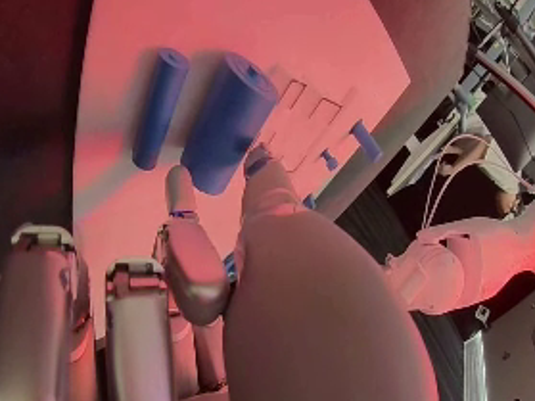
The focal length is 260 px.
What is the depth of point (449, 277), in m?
0.305
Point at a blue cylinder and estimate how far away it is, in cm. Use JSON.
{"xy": [240, 100], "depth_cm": 11.4}
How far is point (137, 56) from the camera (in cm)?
9.3
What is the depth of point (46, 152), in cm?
9.9
